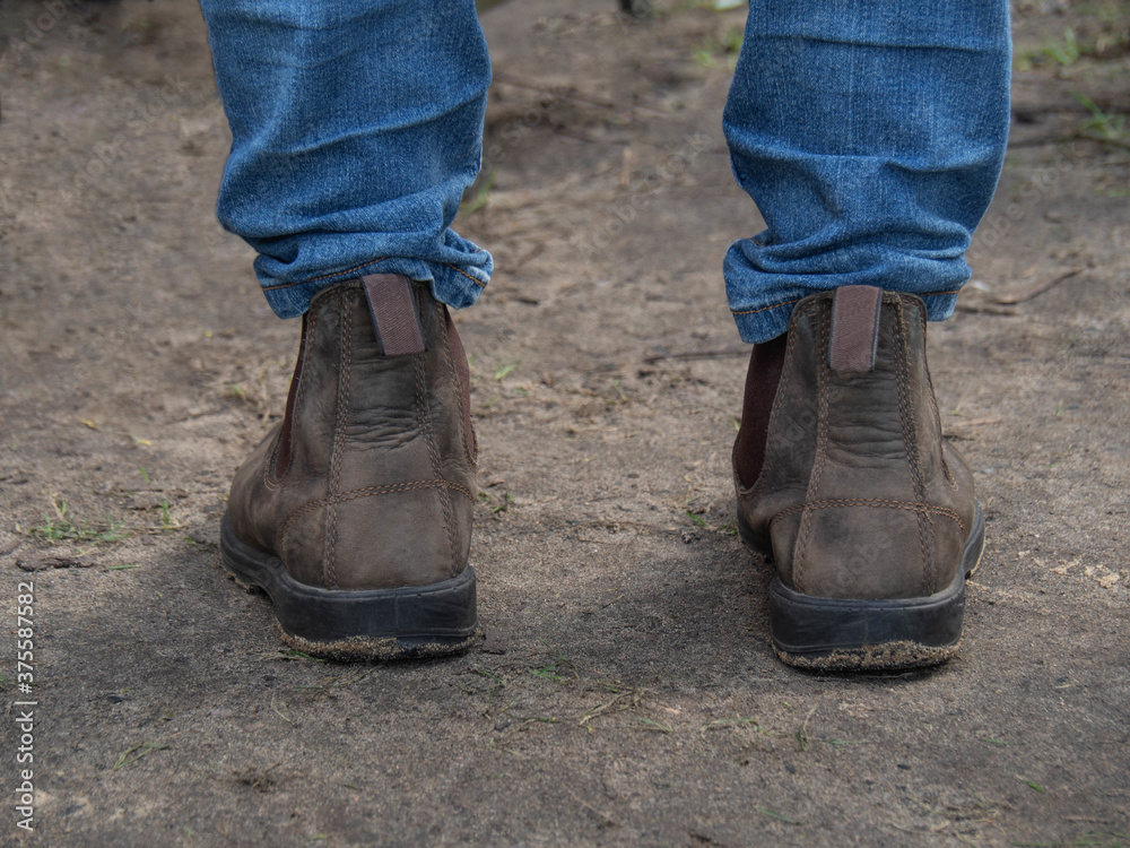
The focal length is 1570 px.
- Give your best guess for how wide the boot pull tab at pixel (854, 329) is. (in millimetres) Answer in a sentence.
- A gripper closing on the boot pull tab at pixel (854, 329) needs an opening of about 19mm.
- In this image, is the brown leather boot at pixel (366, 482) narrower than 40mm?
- no
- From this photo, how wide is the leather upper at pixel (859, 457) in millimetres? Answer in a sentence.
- The breadth of the leather upper at pixel (859, 457) is about 93mm.
